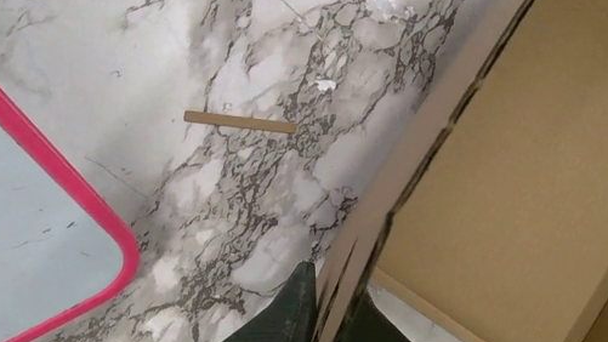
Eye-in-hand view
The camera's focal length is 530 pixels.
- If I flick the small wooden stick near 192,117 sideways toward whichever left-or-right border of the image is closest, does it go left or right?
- Left.
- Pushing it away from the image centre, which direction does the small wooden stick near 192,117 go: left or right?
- Left.
